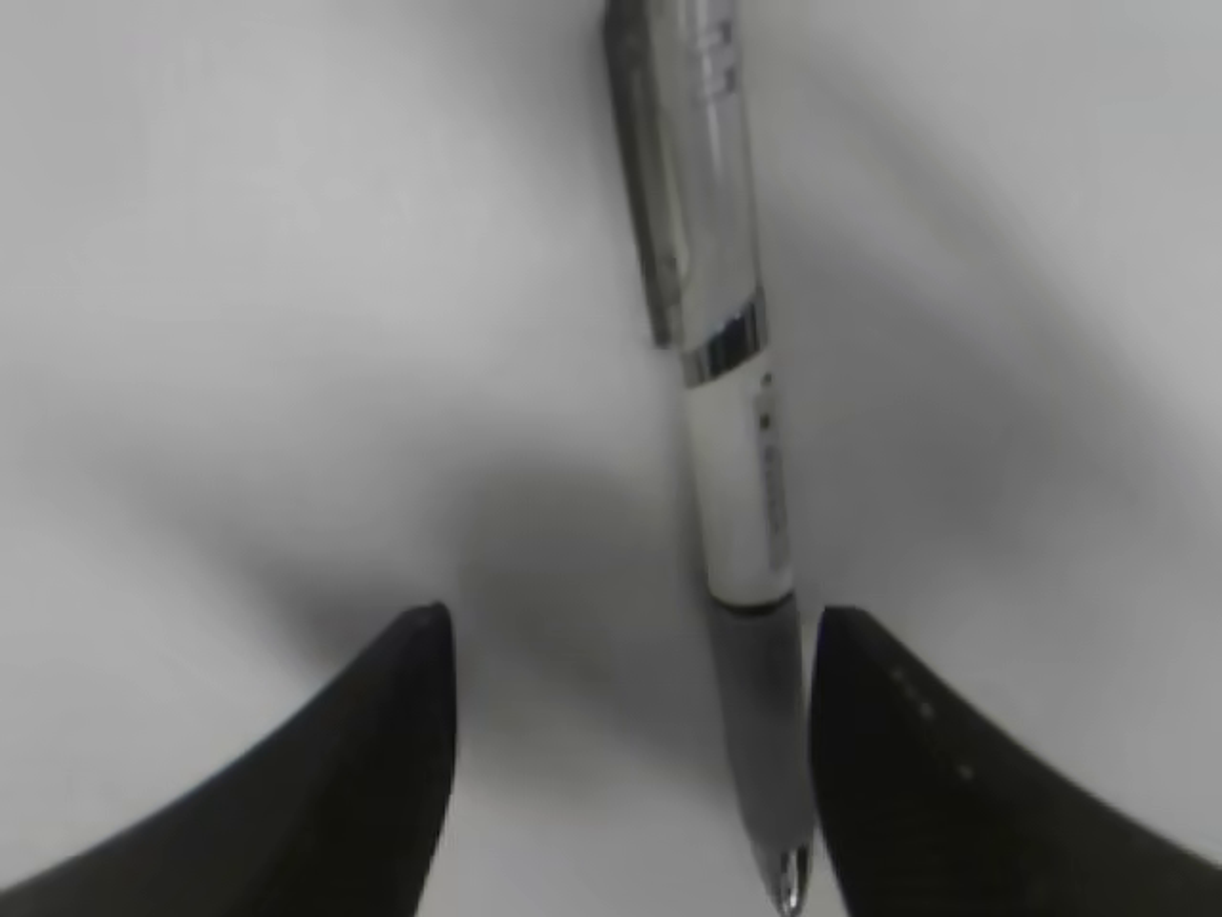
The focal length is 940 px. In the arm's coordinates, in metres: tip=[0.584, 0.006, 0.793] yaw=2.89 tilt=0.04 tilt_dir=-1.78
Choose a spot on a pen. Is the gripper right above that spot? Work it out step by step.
Pen: at (736, 497)
Where the gripper would land: (627, 621)
Error right in the image ≈ 0.014 m
Error up in the image ≈ 0.022 m
Image right, in the arm's axes = (cos(yaw), sin(yaw)) = (cos(2.89), sin(2.89)) = (-0.969, 0.249)
Image up, in the arm's axes = (-sin(yaw), cos(yaw)) = (-0.249, -0.969)
Move = error right × image right + error up × image up = 0.014 × (-0.969, 0.249) + 0.022 × (-0.249, -0.969) = (-0.019, -0.018) m
Goal = tip + move = (0.584, 0.006) + (-0.019, -0.018) = (0.565, -0.012) m
Length of the move = √((-0.019)² + (-0.018)²) = 0.026 m
Lined up (within 0.02 m)? 0.026 ≥ 0.02, so no
